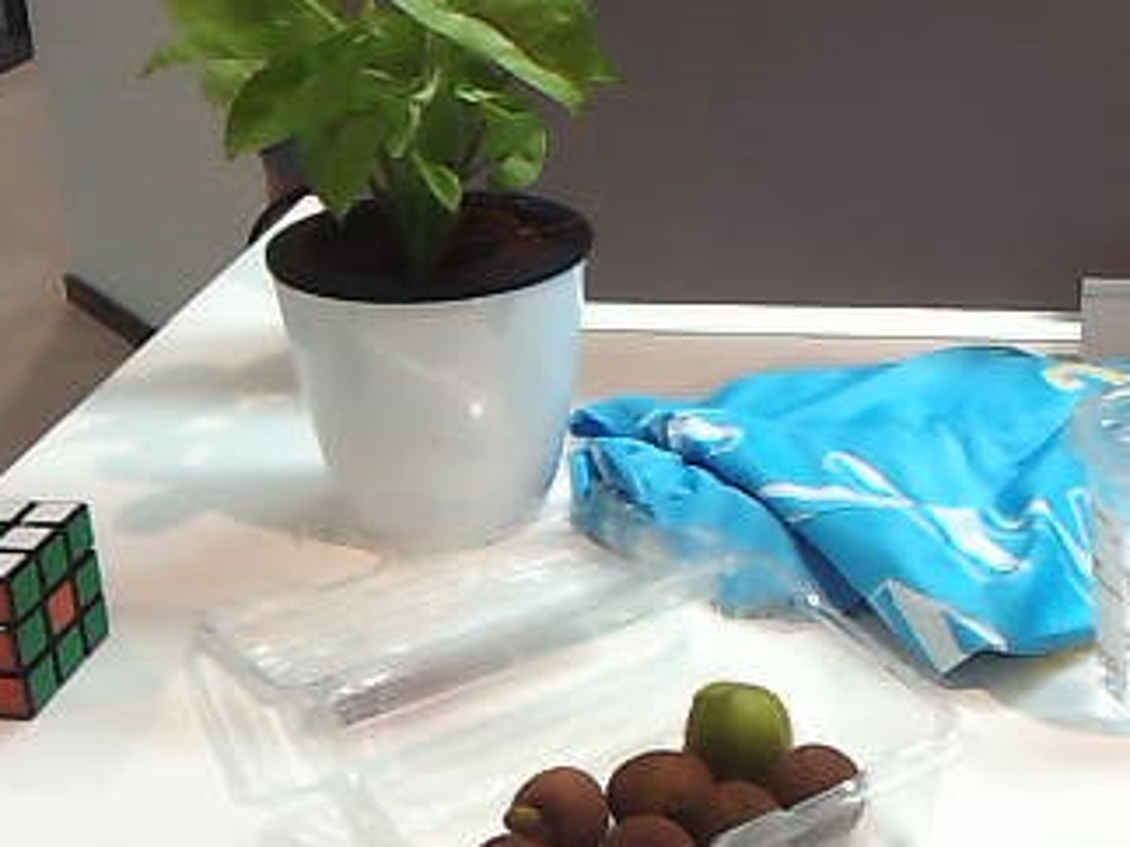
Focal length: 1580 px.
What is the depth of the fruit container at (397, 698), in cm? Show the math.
Physical size ≈ 25.4 cm
Opposite edges: (226, 755), (953, 720)
Size in the image = √((953 − 226)² + (755 − 720)²) = 728 px
Distance from the camera = focal length × physical size ÷ size in the image = 1580 × 25.4 ÷ 728 = 55.1 cm
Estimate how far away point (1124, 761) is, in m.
0.55
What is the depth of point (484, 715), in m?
0.57
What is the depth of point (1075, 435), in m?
0.55
